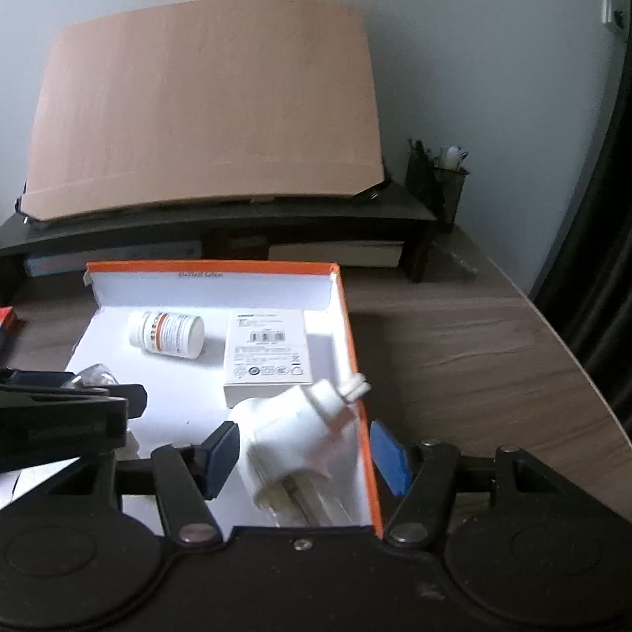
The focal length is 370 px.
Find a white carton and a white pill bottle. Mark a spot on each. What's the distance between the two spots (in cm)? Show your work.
White carton: at (267, 354), depth ≈ 24.1 cm
White pill bottle: at (166, 334), depth ≈ 24.8 cm
Gap across the image ≈ 7.5 cm
Depth gap = 24.8 - 24.1 = 0.7 cm
Distance = sqrt(gap across the image^2 + depth gap^2) = sqrt(7.5^2 + 0.7^2) = 7.5 cm
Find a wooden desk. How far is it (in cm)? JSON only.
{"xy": [470, 370], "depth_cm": 28.0}
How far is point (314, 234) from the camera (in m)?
0.34
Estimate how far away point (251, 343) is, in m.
0.25
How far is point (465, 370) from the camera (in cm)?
28.0
